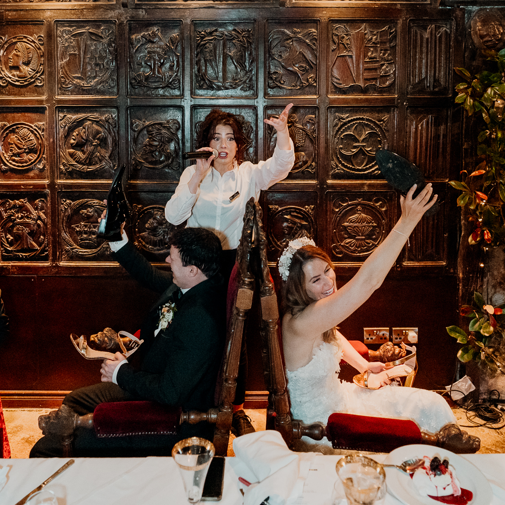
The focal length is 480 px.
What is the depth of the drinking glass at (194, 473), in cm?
118.0
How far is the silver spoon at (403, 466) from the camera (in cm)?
135.5
